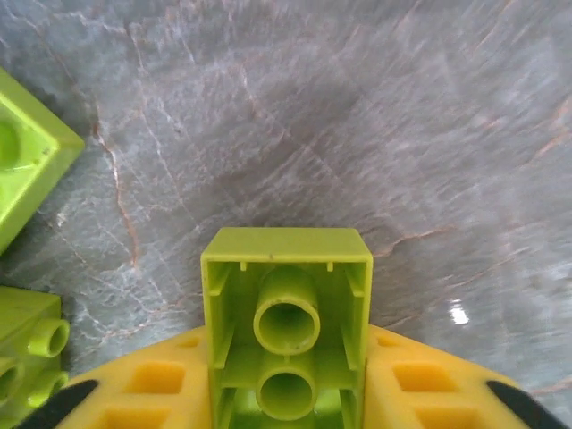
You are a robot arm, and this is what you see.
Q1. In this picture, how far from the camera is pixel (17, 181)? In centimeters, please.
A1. Its depth is about 8.0 cm.

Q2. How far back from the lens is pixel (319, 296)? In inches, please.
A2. I'd say 3.2 in.

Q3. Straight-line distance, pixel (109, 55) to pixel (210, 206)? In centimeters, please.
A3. About 4.2 cm.

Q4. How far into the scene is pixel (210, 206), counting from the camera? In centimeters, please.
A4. Maybe 8.8 cm.

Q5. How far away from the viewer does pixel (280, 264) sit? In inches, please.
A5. Pixel (280, 264) sits about 3.2 in away.

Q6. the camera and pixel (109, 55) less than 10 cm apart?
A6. Yep

